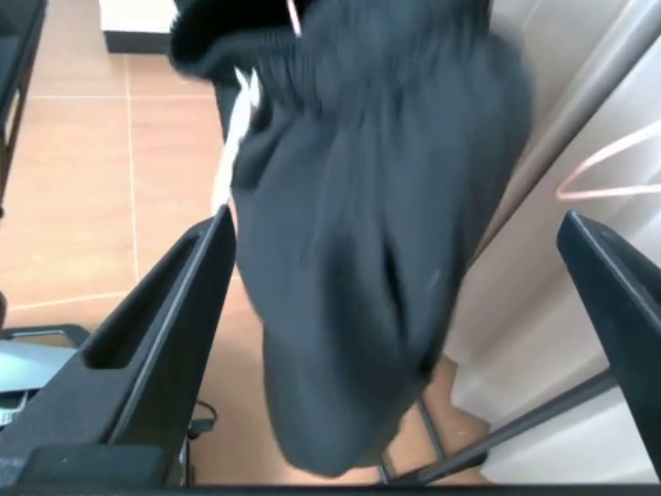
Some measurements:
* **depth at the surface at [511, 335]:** 102 centimetres
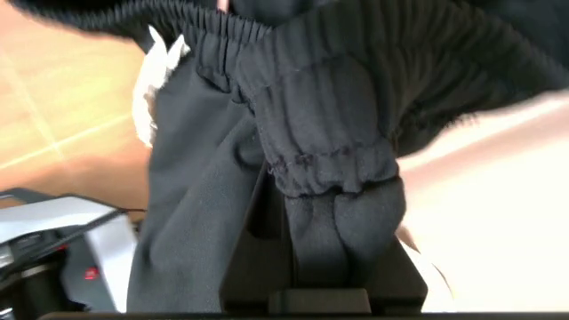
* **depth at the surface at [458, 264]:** 99 centimetres
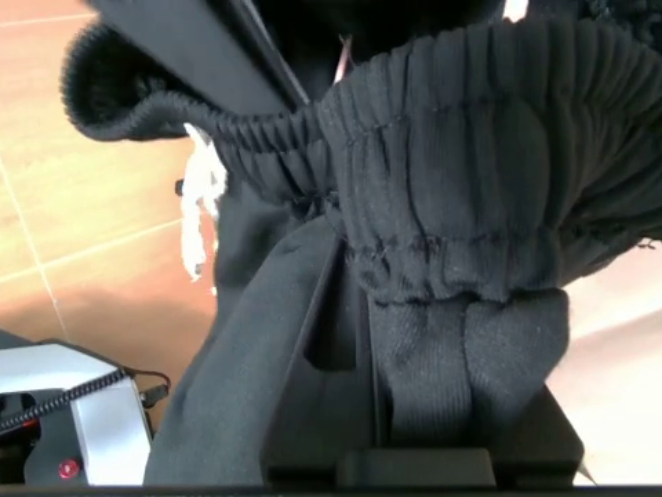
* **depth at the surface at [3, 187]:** 111 centimetres
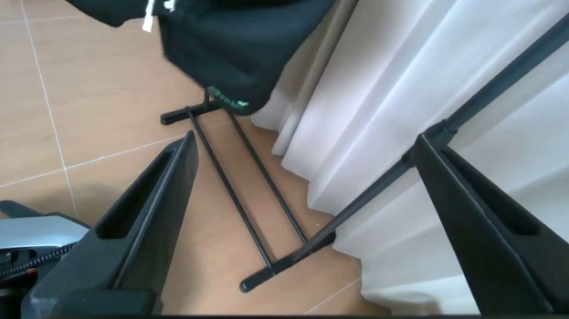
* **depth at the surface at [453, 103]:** 58 centimetres
